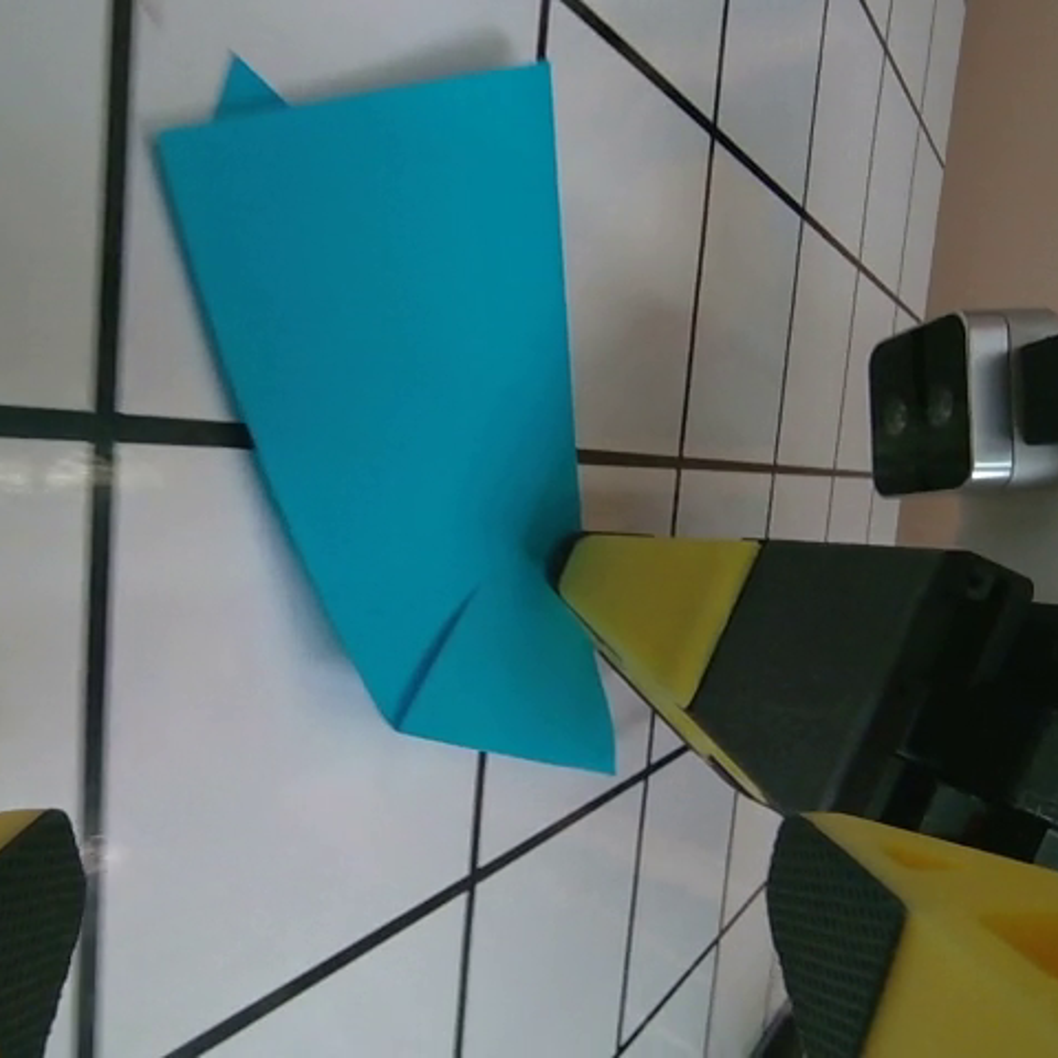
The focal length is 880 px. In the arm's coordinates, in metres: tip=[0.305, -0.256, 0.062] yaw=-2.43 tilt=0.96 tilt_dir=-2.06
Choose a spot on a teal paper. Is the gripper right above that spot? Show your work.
Teal paper: at (375, 254)
Spot straight below the gripper: (130, 736)
Gap right in the image ≈ 0.050 m
Gap up in the image ≈ 0.072 m
Image right, in the arm's axes = (cos(yaw), sin(yaw)) = (cos(-2.43), sin(-2.43)) = (-0.757, -0.653)
Image up, in the arm's axes = (-sin(yaw), cos(yaw)) = (0.653, -0.757)
Move = gap right × image right + gap up × image up = 0.050 × (-0.757, -0.653) + 0.072 × (0.653, -0.757) = (0.009, -0.087) m
Target = tip + move = (0.305, -0.256) + (0.009, -0.087) = (0.314, -0.343) m
Length of the move = √(0.009² + (-0.087)²) = 0.087 m
Lined up (within 0.02 m)? 0.087 ≥ 0.02, so no
